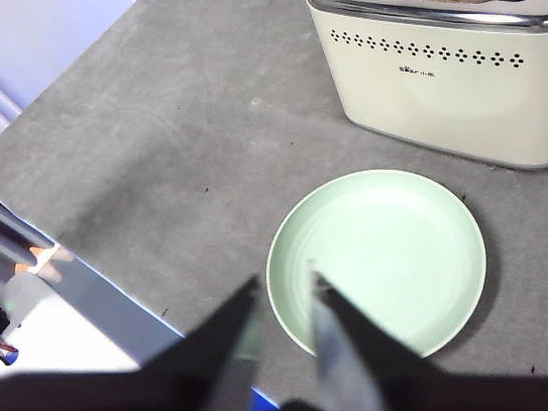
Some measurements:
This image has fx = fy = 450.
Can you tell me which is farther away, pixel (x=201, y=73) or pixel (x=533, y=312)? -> My answer is pixel (x=201, y=73).
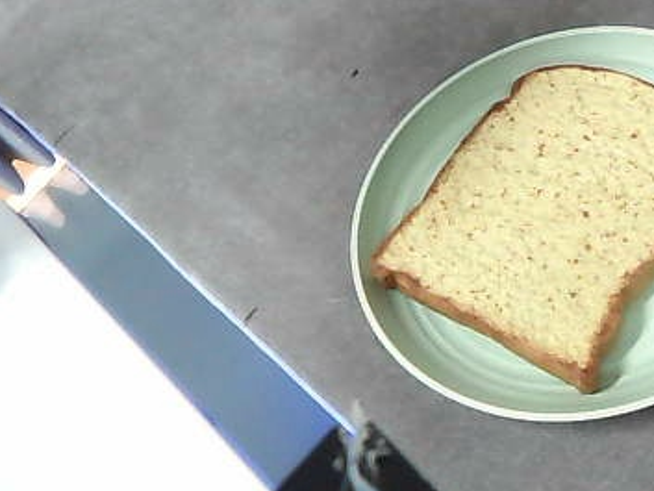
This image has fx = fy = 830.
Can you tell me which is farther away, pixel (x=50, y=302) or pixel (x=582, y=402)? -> My answer is pixel (x=50, y=302).
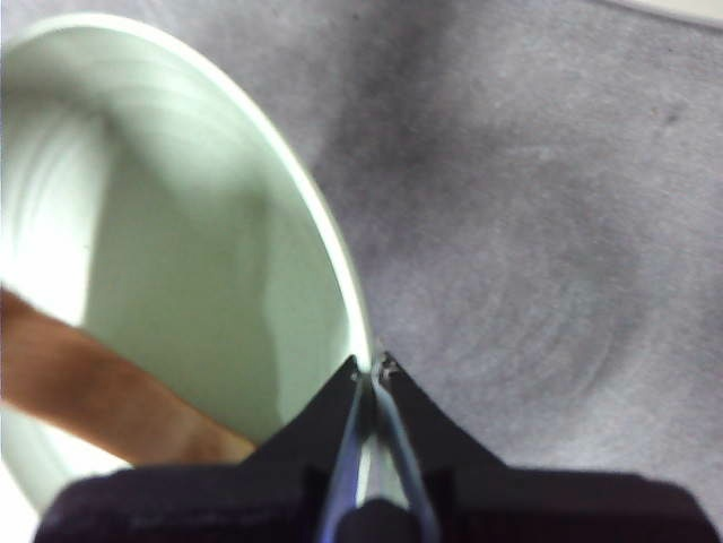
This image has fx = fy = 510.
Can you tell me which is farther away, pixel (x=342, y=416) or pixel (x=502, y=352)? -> My answer is pixel (x=502, y=352).
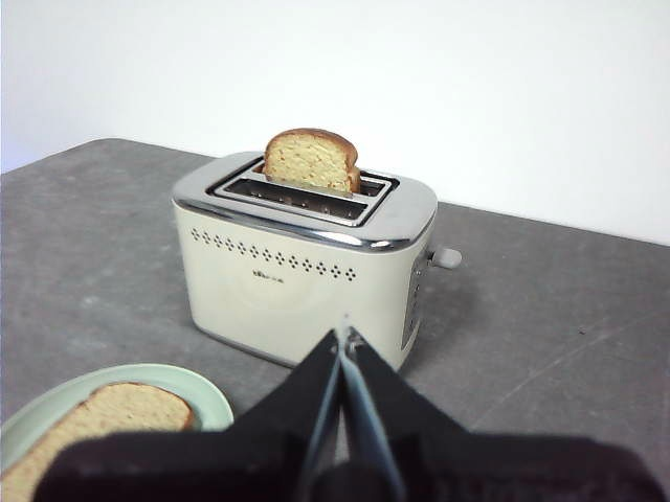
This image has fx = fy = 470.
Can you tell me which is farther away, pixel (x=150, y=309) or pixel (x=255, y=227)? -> My answer is pixel (x=150, y=309).
